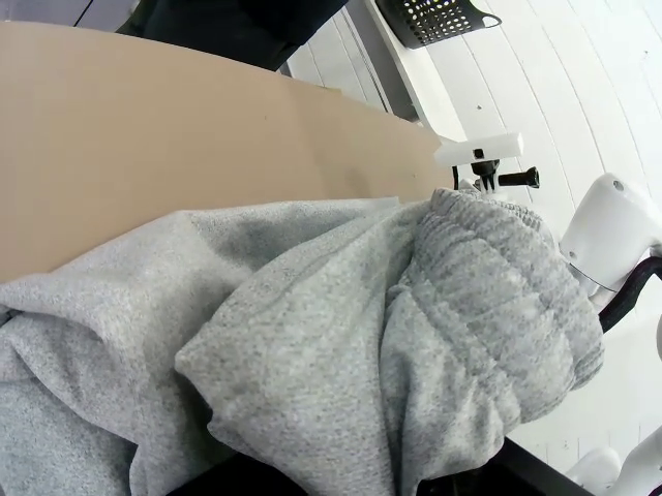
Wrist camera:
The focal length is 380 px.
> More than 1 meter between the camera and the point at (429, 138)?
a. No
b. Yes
a
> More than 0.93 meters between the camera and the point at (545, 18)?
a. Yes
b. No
a
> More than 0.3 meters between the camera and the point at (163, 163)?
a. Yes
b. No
b
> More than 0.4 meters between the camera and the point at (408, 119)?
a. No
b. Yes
b
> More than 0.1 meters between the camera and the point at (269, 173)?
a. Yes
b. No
a
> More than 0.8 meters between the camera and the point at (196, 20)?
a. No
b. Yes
a
